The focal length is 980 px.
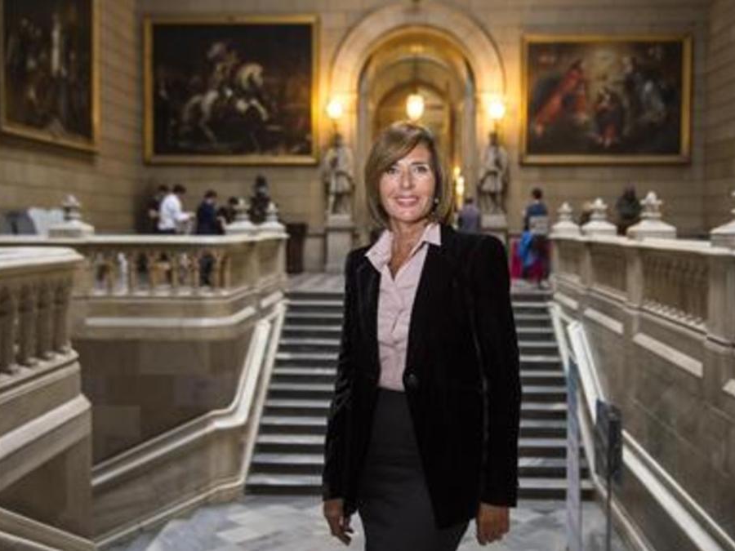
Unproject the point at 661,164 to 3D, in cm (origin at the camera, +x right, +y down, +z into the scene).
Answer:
(570, -215, 1891)

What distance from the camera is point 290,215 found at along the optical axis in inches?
765

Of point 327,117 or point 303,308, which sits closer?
point 303,308

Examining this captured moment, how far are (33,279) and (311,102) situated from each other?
45.0 feet

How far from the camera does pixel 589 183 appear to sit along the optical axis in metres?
19.0

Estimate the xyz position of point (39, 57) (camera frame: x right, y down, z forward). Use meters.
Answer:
(-4.75, -3.16, 14.15)

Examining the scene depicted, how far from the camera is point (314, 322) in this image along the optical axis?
1280 centimetres

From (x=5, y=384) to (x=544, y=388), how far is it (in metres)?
7.03

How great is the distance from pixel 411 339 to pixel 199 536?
637cm

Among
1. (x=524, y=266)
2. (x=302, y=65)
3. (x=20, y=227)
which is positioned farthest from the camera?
(x=302, y=65)

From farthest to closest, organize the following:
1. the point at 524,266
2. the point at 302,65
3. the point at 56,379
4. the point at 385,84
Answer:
1. the point at 385,84
2. the point at 302,65
3. the point at 524,266
4. the point at 56,379

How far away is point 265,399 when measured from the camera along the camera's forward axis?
10972 mm

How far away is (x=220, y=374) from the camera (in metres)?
10.2

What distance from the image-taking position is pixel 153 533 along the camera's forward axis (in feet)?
29.8

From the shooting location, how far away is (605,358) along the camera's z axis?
31.8 ft

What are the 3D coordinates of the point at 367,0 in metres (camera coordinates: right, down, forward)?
(-0.01, -5.39, 19.09)

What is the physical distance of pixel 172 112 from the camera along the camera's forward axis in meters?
19.3

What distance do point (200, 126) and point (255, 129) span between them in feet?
3.53

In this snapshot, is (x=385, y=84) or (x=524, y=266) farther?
(x=385, y=84)

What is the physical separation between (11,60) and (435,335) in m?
12.2

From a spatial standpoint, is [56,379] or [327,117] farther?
[327,117]

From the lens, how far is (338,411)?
2776 mm

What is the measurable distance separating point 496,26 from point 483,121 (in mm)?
1875
